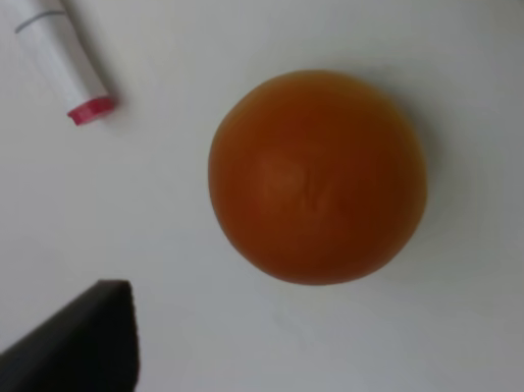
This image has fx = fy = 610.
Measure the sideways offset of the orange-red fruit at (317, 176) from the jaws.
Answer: 0.6 centimeters left
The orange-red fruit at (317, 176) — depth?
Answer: approximately 16.0 centimeters
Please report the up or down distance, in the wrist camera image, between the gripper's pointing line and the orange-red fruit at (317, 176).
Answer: 0.7 centimeters up
